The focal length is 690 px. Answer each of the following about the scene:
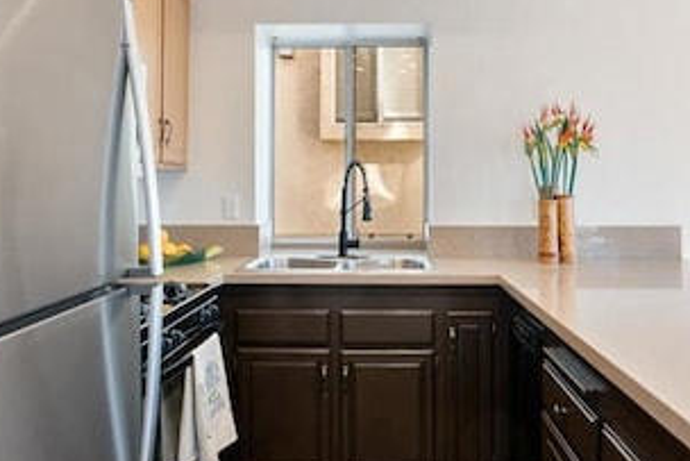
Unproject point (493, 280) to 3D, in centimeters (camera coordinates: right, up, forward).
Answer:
(58, -19, 263)

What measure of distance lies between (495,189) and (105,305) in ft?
7.58

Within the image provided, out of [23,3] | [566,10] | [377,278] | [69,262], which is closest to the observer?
[23,3]

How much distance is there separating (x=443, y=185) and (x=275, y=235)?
1003mm

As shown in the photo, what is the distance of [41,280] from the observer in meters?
1.06

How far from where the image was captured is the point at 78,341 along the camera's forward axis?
1173 mm

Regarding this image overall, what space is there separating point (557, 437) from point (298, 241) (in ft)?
7.09

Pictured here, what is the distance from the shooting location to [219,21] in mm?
3285

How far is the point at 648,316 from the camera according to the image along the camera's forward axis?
1.66 metres

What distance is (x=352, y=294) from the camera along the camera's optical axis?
2700 mm

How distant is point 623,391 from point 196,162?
2.53 meters

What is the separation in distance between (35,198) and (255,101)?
2.36 meters

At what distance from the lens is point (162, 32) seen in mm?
2904

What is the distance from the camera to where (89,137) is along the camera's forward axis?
47.3 inches

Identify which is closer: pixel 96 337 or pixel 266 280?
pixel 96 337

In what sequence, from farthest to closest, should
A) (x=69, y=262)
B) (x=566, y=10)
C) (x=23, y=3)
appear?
(x=566, y=10)
(x=69, y=262)
(x=23, y=3)

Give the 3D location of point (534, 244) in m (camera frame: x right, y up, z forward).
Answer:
(0.90, -0.06, 3.22)

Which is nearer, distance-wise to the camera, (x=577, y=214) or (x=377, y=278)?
(x=377, y=278)

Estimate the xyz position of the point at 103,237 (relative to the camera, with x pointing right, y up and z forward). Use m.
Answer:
(-0.44, -0.01, 1.28)

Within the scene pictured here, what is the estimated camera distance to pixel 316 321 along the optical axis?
2.70 meters

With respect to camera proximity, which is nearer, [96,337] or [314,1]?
[96,337]

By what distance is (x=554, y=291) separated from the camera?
213 cm

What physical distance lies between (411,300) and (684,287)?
978 millimetres
